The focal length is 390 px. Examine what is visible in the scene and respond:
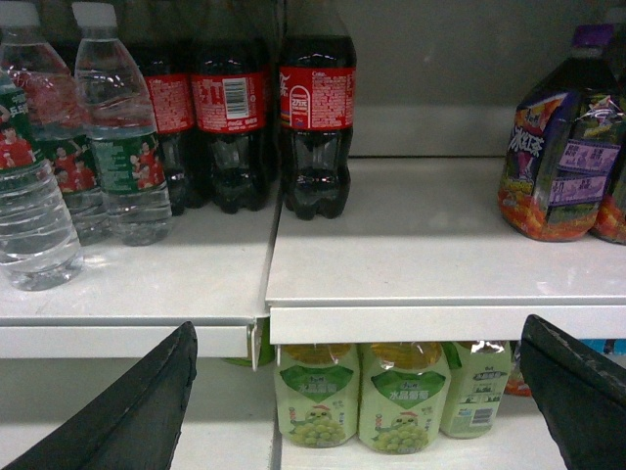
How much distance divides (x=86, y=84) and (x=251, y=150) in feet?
0.55

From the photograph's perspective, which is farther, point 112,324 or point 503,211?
point 503,211

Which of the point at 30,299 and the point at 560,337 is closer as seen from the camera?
the point at 560,337

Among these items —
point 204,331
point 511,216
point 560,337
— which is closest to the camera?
point 560,337

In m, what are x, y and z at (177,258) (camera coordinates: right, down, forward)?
(-0.144, 0.014, 0.397)

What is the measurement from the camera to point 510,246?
40.0cm

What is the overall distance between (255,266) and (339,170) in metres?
0.14

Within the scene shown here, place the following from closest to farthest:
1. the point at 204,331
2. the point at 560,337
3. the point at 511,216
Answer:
the point at 560,337, the point at 204,331, the point at 511,216

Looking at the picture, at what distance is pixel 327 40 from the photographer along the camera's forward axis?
372 millimetres

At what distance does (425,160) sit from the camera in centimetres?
61.8

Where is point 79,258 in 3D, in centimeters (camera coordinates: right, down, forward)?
(-22.7, 1.2, 36.9)

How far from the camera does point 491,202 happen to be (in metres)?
0.49

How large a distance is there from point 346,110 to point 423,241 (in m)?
0.16

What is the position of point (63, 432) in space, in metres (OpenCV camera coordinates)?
(-0.042, 0.031, 0.065)

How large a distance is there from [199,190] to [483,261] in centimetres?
33.4

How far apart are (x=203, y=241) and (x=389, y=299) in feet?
0.71

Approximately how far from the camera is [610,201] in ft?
1.25

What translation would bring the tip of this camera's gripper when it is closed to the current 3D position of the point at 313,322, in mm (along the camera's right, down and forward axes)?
(-14, 39, 212)

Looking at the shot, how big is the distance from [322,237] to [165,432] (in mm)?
338

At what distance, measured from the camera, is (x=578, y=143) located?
14.02 inches

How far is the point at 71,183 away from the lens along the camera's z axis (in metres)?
0.38

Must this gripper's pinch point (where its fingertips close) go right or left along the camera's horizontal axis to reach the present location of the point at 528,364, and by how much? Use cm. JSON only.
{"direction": "right", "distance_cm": 4.2}

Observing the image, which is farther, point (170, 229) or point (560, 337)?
point (170, 229)

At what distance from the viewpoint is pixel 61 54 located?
13.98 inches

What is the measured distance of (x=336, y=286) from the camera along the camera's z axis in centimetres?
33.7

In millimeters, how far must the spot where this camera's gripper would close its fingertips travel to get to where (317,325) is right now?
217

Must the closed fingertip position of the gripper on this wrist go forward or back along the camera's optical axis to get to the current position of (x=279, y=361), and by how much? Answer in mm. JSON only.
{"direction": "forward", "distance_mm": 229}
